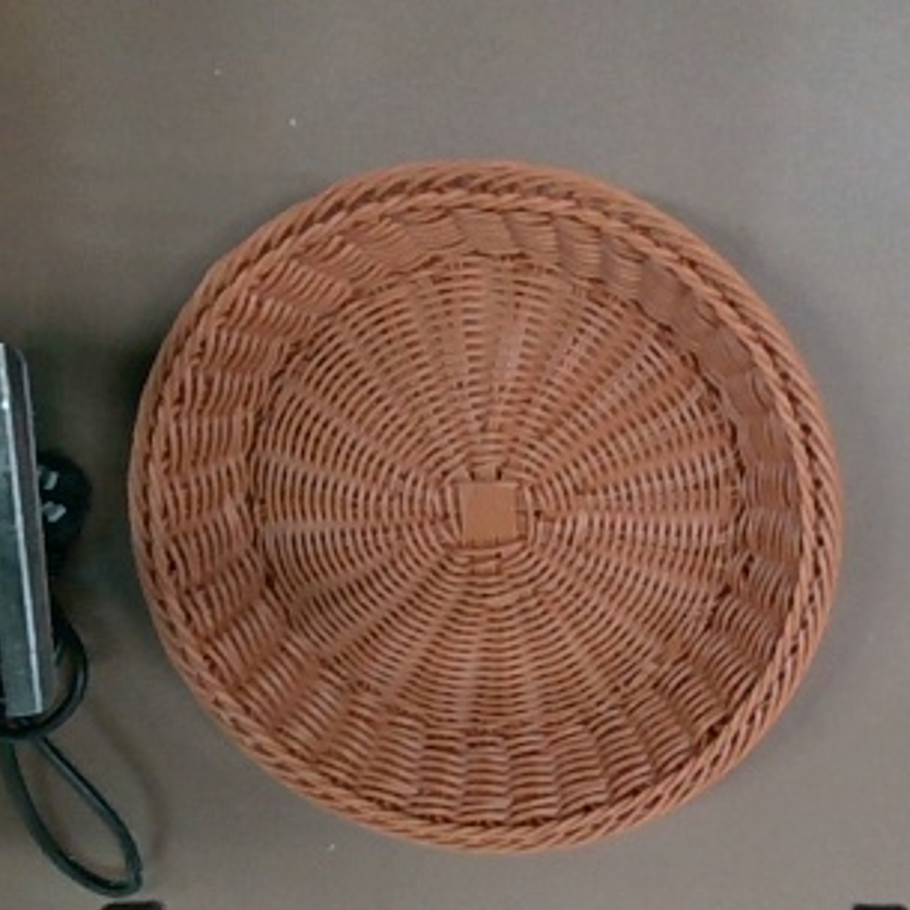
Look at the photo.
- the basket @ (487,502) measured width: 29.1cm.
